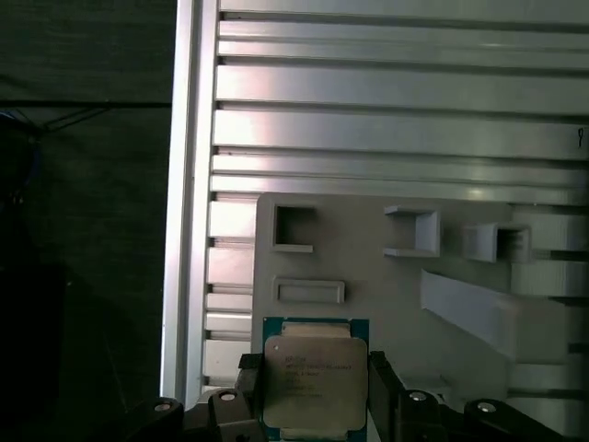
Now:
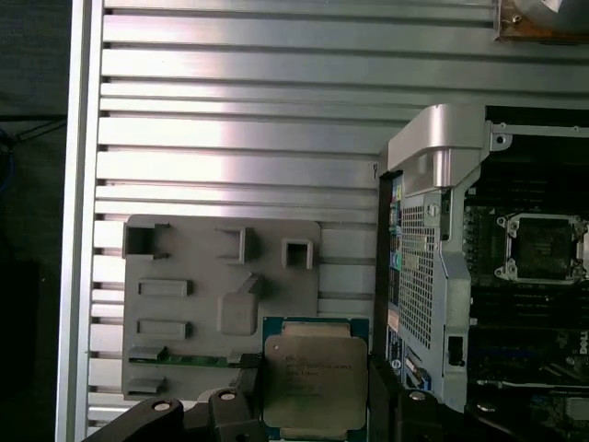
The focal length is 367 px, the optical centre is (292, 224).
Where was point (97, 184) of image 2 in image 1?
[213, 154]
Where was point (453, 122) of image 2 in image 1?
out of view
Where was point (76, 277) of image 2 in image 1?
[185, 276]
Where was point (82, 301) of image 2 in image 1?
[192, 308]
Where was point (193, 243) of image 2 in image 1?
[348, 231]
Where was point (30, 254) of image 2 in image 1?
[55, 255]
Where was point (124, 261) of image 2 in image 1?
[252, 254]
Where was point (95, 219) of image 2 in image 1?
[210, 199]
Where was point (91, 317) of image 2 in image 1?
[205, 330]
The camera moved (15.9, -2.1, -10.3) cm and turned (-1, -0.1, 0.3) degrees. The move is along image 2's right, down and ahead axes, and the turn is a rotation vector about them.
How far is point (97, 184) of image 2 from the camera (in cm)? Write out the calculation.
Same point in image 1: (213, 154)
Lens distortion: small
Without the rotation = (213, 154) rotated by (1, 0.1, -0.3) degrees = (213, 148)
Disparity in x = 213 - 97 = 116 px
Pixels from centre = 213 - 292 = -79 px
Depth = (focal length × move right - pixels from centre × move ahead) / disparity = (367 × 15.9 - (-79) × (-10.3)) / 116 = (5835.3 - 813.7) / 116 = 5021.6 / 116 = 43.3 cm
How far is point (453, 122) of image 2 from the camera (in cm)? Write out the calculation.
Same point in image 1: out of view, so can't triangulate
Estimated depth ≈ 24.6 cm
